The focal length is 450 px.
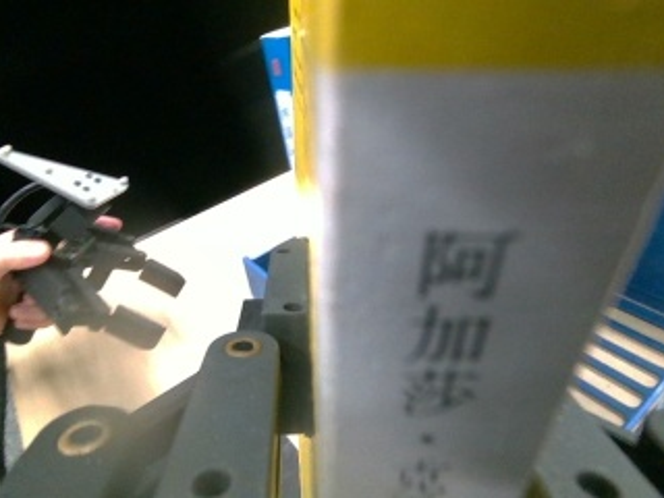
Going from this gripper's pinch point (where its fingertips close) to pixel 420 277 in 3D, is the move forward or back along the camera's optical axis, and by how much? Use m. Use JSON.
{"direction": "back", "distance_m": 0.073}

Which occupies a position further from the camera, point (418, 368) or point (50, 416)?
point (50, 416)

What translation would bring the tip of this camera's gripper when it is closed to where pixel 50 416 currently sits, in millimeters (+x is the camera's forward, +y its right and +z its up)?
(249, -238, -134)

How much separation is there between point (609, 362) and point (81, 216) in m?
0.409

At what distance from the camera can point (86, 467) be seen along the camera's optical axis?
0.169 ft

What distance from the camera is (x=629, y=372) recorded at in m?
0.341

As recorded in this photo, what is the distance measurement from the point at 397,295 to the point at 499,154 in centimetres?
1.5

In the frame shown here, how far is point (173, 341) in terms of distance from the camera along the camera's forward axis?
41.7 centimetres

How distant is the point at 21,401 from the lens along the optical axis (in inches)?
14.96

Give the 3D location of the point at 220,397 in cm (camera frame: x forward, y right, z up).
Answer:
(6.2, -1.5, -2.1)

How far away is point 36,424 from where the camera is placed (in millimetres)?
357

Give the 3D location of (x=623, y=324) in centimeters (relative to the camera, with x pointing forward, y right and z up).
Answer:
(37.6, 23.3, -6.1)

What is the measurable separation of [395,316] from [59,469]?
0.044 meters

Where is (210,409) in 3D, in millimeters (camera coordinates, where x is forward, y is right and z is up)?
(59, -16, -22)

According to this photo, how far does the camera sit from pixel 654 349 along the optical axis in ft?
1.162

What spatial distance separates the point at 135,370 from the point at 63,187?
0.571 feet

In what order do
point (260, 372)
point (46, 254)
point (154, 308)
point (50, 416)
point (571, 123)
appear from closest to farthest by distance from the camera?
point (571, 123) < point (260, 372) < point (46, 254) < point (50, 416) < point (154, 308)

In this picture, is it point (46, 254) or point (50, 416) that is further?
point (50, 416)

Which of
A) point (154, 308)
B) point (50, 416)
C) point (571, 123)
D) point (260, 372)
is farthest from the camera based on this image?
point (154, 308)

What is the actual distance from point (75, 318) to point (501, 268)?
0.334 metres

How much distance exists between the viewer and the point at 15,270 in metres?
0.319

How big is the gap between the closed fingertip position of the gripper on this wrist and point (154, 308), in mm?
396

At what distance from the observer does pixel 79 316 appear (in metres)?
0.307

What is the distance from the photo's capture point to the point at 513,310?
42mm

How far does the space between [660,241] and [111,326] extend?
0.417 metres

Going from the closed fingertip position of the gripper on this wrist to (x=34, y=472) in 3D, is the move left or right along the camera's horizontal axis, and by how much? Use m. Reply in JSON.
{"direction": "left", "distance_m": 0.036}
